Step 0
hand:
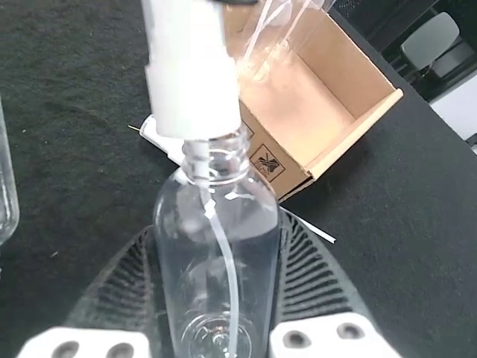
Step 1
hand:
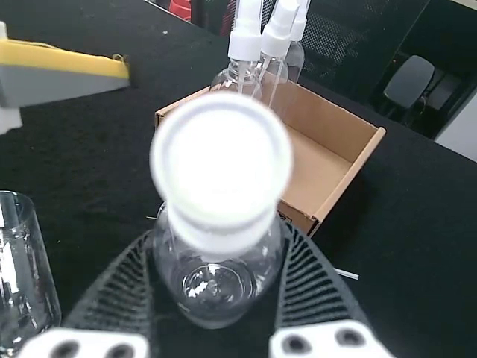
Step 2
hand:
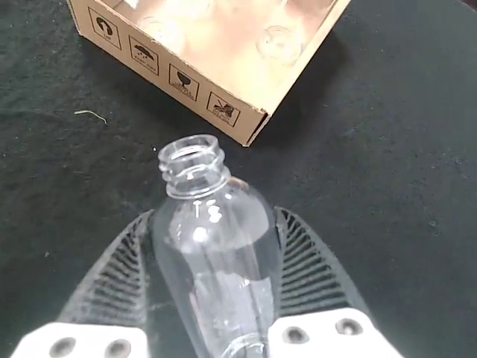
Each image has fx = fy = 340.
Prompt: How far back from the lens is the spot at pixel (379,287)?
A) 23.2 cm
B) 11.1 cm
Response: A

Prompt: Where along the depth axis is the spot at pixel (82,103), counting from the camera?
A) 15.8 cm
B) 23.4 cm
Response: B

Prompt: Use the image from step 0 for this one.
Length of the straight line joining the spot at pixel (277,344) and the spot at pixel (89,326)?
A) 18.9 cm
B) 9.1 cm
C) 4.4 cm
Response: C

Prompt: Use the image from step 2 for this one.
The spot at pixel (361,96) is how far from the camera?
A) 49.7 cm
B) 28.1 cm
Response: B

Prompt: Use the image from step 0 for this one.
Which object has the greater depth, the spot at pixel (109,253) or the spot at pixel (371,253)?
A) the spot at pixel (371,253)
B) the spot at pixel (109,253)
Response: A

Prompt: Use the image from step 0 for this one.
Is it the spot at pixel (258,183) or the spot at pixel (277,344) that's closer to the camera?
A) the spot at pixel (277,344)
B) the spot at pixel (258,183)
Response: A

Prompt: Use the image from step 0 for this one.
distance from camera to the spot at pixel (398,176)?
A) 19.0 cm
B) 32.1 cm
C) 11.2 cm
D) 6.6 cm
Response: B

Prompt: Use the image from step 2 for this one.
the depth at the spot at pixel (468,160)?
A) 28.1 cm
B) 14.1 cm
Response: A

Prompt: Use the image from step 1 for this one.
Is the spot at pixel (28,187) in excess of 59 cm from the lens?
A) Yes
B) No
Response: B

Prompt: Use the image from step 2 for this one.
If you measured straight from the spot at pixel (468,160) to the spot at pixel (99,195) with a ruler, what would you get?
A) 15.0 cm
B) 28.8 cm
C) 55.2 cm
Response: B

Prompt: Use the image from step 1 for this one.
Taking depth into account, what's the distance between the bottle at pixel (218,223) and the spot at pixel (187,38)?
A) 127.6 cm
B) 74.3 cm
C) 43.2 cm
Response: C

